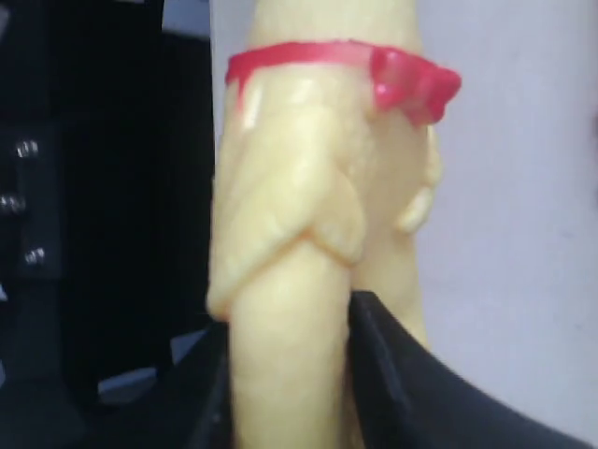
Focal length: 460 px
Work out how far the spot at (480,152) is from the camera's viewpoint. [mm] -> around 221 millimeters
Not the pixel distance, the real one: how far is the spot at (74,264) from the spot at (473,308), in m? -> around 0.193 meters
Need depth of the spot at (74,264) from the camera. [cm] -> around 22.0 centimeters
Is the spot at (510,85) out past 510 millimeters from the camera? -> no
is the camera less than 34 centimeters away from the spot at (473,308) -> yes
